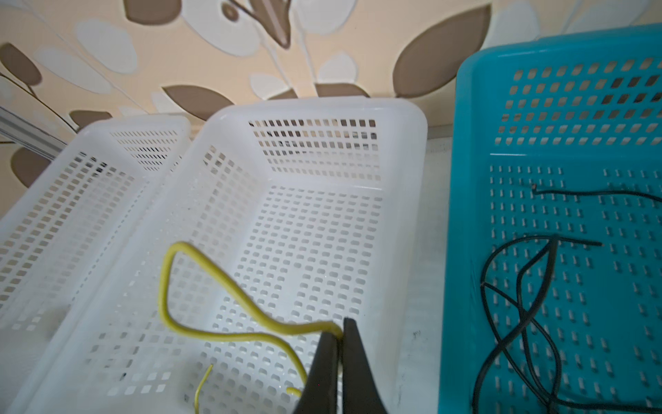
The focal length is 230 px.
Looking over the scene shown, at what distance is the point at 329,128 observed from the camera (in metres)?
0.257

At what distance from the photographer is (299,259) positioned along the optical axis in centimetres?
28.0

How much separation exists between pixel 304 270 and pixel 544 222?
0.252 metres

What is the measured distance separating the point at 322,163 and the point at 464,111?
0.166 metres

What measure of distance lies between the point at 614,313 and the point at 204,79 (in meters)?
0.495

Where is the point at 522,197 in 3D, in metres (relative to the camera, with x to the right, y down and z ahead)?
(0.194, -0.004, 0.245)

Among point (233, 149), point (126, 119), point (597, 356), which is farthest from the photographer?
point (126, 119)

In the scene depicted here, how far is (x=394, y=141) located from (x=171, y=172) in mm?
254

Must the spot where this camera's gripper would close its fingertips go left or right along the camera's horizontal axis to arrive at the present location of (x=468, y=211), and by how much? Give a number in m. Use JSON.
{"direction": "right", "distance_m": 0.084}

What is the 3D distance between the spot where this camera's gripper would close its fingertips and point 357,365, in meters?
0.027

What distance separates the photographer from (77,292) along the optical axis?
0.363 metres

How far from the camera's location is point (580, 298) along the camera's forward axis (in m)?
0.196

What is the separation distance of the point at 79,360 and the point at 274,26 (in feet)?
1.126

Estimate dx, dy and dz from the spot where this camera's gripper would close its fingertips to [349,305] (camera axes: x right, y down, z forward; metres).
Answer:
(0.012, 0.051, 0.146)

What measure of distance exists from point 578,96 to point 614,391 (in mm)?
225

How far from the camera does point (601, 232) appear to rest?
0.212m

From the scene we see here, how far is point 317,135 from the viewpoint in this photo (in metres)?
0.269

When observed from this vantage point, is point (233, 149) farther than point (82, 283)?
No

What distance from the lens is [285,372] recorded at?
0.755 ft

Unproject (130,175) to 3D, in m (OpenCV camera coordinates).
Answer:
(-0.391, -0.045, 0.433)

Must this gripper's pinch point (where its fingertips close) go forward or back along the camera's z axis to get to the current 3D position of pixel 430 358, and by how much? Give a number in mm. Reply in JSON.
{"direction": "forward", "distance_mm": 112}

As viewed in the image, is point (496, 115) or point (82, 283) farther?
point (82, 283)

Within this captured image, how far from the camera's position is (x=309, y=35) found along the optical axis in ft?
0.848

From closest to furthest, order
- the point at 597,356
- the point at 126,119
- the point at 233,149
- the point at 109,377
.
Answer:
the point at 597,356 < the point at 109,377 < the point at 233,149 < the point at 126,119

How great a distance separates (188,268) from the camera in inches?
10.41

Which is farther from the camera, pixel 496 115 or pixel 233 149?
pixel 233 149

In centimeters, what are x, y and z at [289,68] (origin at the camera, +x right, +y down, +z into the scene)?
(-6.4, -15.8, 29.5)
